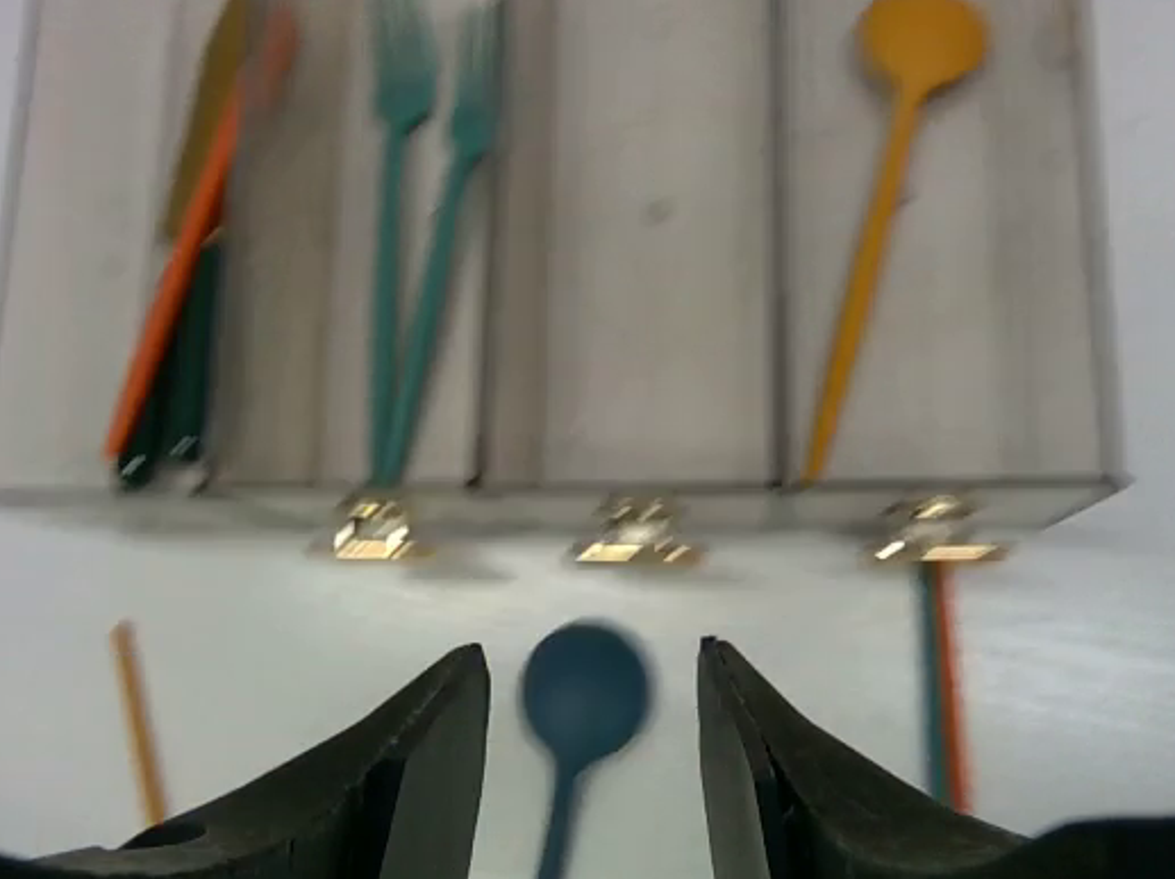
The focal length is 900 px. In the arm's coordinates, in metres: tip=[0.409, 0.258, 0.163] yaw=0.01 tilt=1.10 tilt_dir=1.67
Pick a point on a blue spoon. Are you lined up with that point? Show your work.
Blue spoon: pixel (585, 677)
Spot straight below the gripper: (687, 701)
Error right in the picture ≈ -0.030 m
Error up in the picture ≈ 0.007 m
Picture right, in the arm's axes = (cos(yaw), sin(yaw)) = (cos(0.01), sin(0.01)) = (1.000, 0.010)
Picture up, in the arm's axes = (-sin(yaw), cos(yaw)) = (-0.010, 1.000)
Move = error right × picture right + error up × picture up = -0.030 × (1.000, 0.010) + 0.007 × (-0.010, 1.000) = (-0.030, 0.007) m
New position = tip + move = (0.409, 0.258) + (-0.030, 0.007) = (0.379, 0.265) m
Distance to move = √((-0.030)² + 0.007²) = 0.031 m
Lined up (within 0.02 m)? 0.031 ≥ 0.02, so no
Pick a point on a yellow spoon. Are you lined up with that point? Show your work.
Yellow spoon: pixel (923, 44)
Spot straight below the gripper: (687, 701)
Error right in the picture ≈ 0.084 m
Error up in the picture ≈ 0.201 m
Picture right, in the arm's axes = (cos(yaw), sin(yaw)) = (cos(0.01), sin(0.01)) = (1.000, 0.010)
Picture up, in the arm's axes = (-sin(yaw), cos(yaw)) = (-0.010, 1.000)
Move = error right × picture right + error up × picture up = 0.084 × (1.000, 0.010) + 0.201 × (-0.010, 1.000) = (0.082, 0.202) m
New position = tip + move = (0.409, 0.258) + (0.082, 0.202) = (0.491, 0.460) m
Distance to move = √(0.082² + 0.202²) = 0.218 m
Lined up (within 0.02 m)? 0.218 ≥ 0.02, so no
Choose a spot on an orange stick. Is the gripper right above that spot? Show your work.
Orange stick: pixel (282, 37)
Spot straight below the gripper: (687, 701)
Error right in the picture ≈ -0.143 m
Error up in the picture ≈ 0.247 m
Picture right, in the arm's axes = (cos(yaw), sin(yaw)) = (cos(0.01), sin(0.01)) = (1.000, 0.010)
Picture up, in the arm's axes = (-sin(yaw), cos(yaw)) = (-0.010, 1.000)
Move = error right × picture right + error up × picture up = -0.143 × (1.000, 0.010) + 0.247 × (-0.010, 1.000) = (-0.145, 0.246) m
New position = tip + move = (0.409, 0.258) + (-0.145, 0.246) = (0.264, 0.504) m
Distance to move = √((-0.145)² + 0.246²) = 0.286 m
Lined up (within 0.02 m)? 0.286 ≥ 0.02, so no
